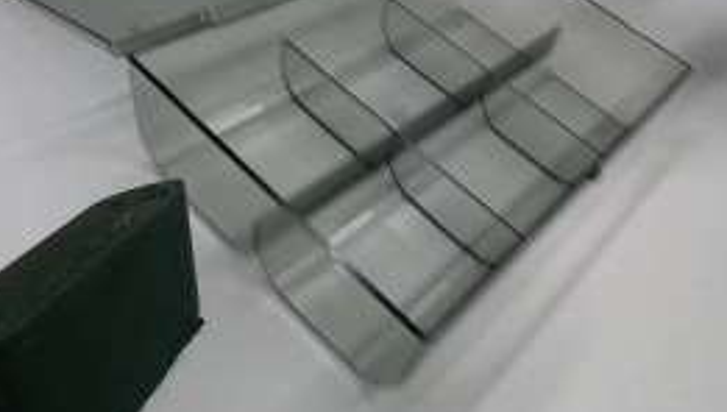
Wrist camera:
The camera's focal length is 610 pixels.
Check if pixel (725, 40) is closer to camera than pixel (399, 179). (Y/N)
N

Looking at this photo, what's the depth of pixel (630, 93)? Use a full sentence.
The camera's distance to pixel (630, 93) comes out to 26.8 centimetres.

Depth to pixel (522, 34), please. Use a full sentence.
Seen from the camera, pixel (522, 34) lies at a depth of 29.2 centimetres.

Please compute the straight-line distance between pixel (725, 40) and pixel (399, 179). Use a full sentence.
Between pixel (725, 40) and pixel (399, 179), the distance is 25.9 centimetres.

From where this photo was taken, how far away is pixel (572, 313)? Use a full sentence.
The estimated depth of pixel (572, 313) from the camera is 21.4 centimetres.

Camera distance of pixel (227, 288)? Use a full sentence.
In this image, the depth of pixel (227, 288) is roughly 19.8 centimetres.

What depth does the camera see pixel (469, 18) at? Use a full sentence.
From where the picture was taken, pixel (469, 18) is about 30.7 centimetres away.

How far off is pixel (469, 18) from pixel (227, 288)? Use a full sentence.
Going straight from pixel (227, 288) to pixel (469, 18) covers 19.2 centimetres.

